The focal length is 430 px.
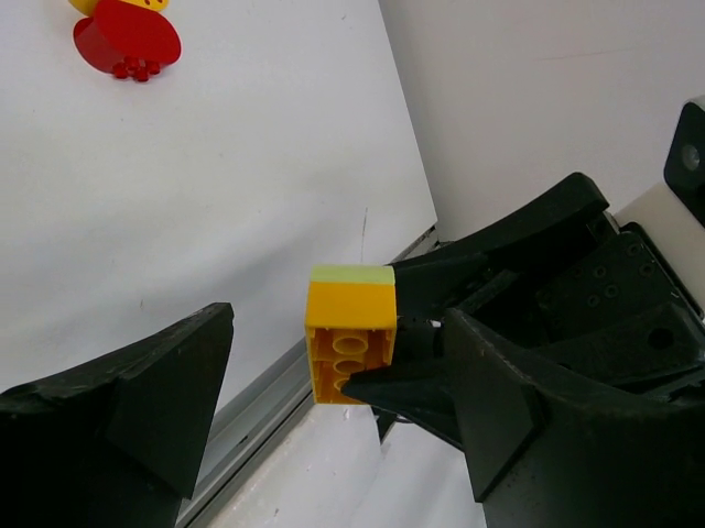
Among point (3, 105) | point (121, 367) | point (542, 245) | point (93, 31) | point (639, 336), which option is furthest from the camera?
point (93, 31)

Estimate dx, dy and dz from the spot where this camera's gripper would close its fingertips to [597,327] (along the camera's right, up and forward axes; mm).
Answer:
(104, -7, 22)

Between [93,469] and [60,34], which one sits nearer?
[93,469]

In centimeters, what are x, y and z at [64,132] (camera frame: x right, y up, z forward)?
(-19.0, 9.0, 28.2)

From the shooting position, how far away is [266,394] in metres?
0.40

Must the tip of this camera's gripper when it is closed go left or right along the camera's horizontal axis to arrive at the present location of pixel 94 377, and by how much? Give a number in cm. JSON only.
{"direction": "left", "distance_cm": 4.4}

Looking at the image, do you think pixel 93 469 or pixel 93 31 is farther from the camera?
pixel 93 31

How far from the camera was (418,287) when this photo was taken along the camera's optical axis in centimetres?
20.4

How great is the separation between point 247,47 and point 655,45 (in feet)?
1.71

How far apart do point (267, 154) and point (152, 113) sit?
12.1 cm

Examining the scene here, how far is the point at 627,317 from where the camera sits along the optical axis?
0.16m

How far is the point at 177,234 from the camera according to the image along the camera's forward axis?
1.126 feet

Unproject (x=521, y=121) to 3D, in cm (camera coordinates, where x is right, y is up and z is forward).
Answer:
(26.6, 23.0, 67.6)

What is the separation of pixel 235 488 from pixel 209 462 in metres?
0.03

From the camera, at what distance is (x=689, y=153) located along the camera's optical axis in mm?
166

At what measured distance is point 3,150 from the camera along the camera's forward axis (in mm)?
254

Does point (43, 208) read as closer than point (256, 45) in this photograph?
Yes

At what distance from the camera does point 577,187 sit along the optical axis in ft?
0.61

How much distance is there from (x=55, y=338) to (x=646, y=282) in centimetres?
31.5

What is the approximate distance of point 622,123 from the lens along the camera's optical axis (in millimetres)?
607

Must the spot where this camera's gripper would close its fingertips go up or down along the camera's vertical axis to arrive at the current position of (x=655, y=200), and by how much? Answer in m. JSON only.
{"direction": "up", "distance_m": 0.046}

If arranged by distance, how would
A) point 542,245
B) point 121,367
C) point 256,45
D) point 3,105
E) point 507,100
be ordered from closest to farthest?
point 121,367, point 542,245, point 3,105, point 256,45, point 507,100

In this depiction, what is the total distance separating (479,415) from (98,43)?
32.9 centimetres

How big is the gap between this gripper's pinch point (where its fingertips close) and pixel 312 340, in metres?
0.01

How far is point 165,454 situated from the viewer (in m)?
0.10

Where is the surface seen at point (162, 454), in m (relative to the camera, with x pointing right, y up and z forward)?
(-0.043, -0.043, 0.098)

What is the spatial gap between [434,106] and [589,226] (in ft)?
2.00
